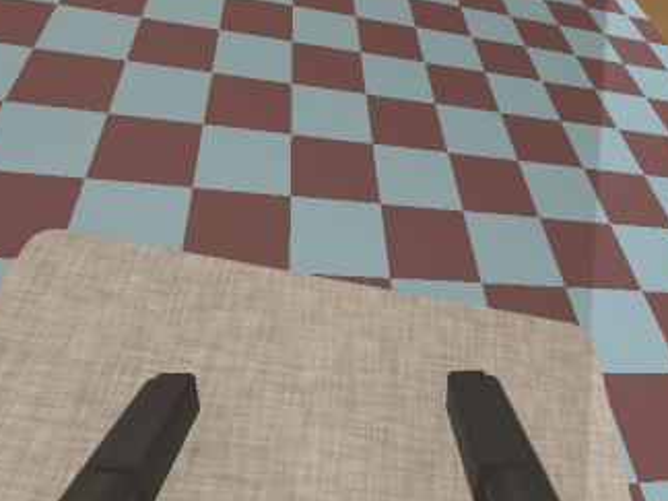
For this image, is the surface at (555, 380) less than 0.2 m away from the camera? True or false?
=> True
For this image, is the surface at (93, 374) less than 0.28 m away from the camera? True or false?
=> True
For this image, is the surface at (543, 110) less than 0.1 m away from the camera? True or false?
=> False
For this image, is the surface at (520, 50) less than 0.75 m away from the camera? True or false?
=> True
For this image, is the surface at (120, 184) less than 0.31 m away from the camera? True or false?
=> True
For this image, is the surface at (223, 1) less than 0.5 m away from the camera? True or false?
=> True
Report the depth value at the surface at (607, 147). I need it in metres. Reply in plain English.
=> The camera is 0.263 m from the surface at (607, 147).
